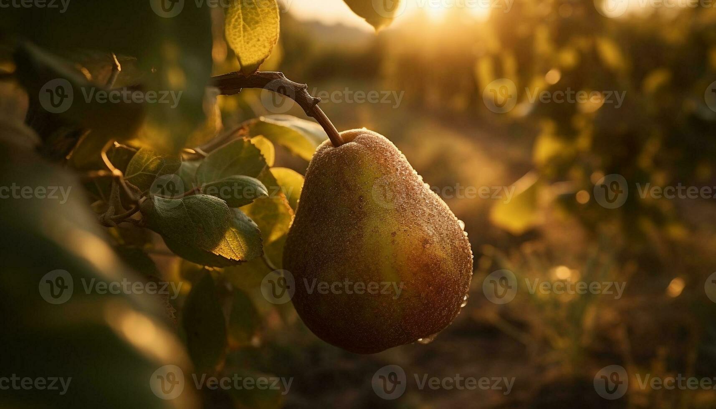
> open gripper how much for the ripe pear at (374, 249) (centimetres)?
I'd say 7.2 centimetres.
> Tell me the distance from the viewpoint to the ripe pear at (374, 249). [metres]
Somewhere near 0.299 metres.
